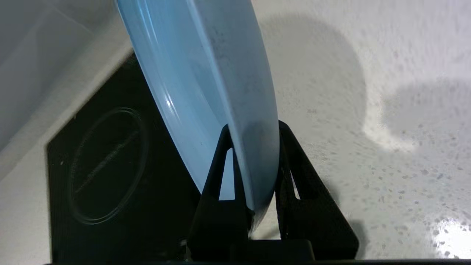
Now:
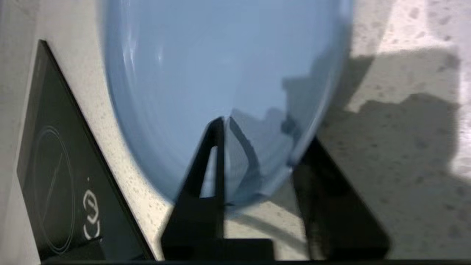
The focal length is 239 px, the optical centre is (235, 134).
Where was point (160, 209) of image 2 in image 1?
hidden
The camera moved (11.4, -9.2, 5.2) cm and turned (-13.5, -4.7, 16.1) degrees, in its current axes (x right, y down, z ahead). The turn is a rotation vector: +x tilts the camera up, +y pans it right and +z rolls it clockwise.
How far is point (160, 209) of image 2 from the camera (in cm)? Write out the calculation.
Match in image 1: hidden, so can't triangulate
Depth by eye ≈ 21.1 cm
